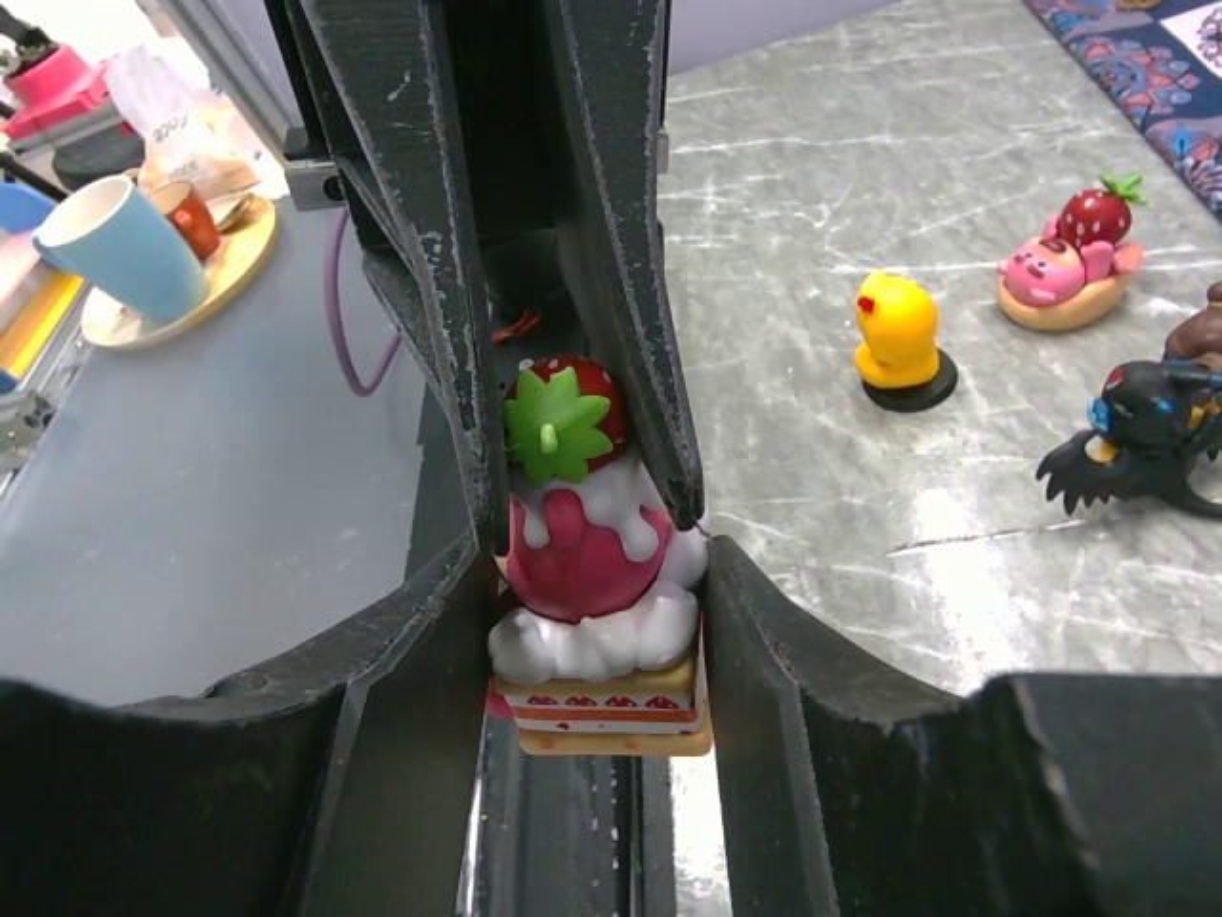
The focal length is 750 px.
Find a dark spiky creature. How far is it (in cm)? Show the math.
Position in the image: (1146, 430)
Edges: (1128, 363), (1128, 499)
Apparent size = 499 - 363 = 136 px
True size: about 5.6 cm
Depth = focal length * true size / apparent size = 750 * 5.6 / 136 = 30.9 cm
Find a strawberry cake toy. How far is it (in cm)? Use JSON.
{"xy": [590, 556], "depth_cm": 11.9}
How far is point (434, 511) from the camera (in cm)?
43.5
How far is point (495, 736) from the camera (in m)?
0.342
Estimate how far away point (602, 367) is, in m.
0.117
